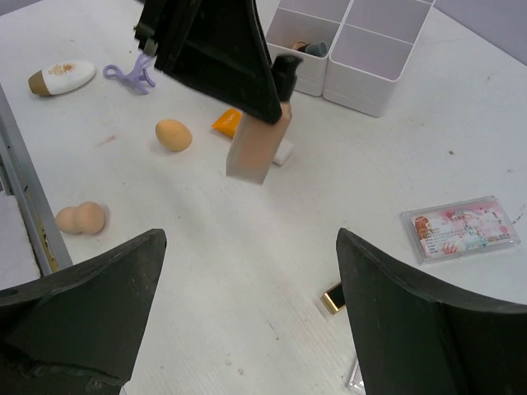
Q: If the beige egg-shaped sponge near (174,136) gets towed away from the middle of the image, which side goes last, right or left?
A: right
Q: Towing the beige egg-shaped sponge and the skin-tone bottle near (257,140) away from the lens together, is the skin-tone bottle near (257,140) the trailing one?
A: yes
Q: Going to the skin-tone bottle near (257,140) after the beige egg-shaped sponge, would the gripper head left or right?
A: right
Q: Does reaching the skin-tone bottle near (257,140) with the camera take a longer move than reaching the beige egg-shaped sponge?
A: no
